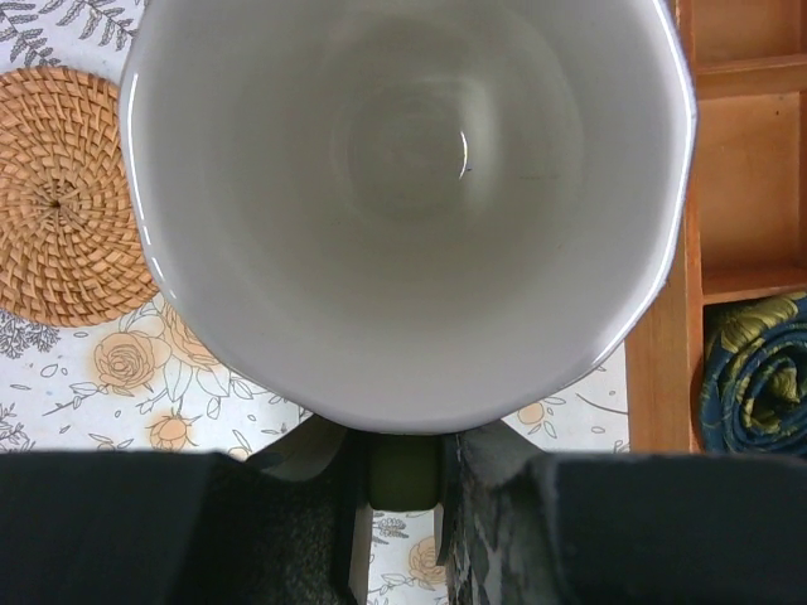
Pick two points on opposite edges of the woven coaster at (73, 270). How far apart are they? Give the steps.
Real size: about 10.5 cm
Opposite edges: (78, 72), (78, 325)
Apparent size = 325 - 72 = 253 px
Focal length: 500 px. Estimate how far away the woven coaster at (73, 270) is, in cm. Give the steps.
Depth = focal length * real size / apparent size = 500 * 10.5 / 253 = 20.8 cm
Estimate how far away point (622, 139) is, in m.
0.074
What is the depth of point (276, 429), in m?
0.230
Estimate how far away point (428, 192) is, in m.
0.106
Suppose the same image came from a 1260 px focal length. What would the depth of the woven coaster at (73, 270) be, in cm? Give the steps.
Depth = focal length * real size / apparent size = 1260 * 10.5 / 253 = 52.3 cm
